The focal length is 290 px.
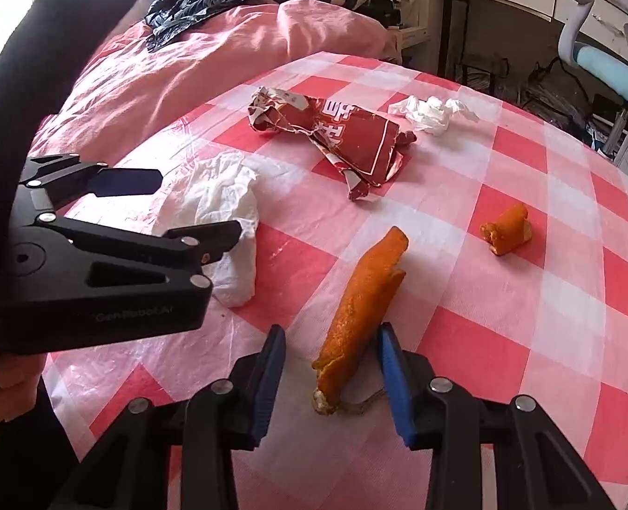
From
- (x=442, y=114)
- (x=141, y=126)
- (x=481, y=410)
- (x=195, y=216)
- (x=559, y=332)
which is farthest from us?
(x=141, y=126)

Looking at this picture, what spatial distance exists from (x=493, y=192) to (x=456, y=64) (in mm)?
1229

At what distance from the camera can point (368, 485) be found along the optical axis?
3.38 inches

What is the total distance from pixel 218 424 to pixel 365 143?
0.193 meters

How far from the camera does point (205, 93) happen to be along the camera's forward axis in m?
0.306

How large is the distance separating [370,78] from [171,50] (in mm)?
378

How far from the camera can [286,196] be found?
0.185 m

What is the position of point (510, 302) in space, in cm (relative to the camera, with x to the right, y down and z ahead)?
(10.4, 2.5, 12.4)

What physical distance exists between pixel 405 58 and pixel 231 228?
1006 mm

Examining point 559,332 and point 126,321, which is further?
point 559,332

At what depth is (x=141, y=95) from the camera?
0.916 ft

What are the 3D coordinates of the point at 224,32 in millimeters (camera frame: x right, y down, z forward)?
(-186, -443, 423)

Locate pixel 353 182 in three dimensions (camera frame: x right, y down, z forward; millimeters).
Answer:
(23, -44, 167)

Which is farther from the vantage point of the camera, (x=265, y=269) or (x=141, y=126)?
(x=141, y=126)

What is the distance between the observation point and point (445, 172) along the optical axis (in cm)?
18.7

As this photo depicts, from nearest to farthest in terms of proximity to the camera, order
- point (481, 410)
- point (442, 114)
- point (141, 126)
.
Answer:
point (481, 410) < point (442, 114) < point (141, 126)

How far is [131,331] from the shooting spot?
0.073m

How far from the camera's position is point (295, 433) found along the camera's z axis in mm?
102

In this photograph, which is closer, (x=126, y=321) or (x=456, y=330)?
(x=126, y=321)

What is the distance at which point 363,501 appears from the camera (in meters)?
0.081

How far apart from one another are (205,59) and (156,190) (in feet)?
0.864

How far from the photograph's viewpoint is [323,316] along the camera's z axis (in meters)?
0.134

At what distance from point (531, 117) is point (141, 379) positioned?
43.0 cm
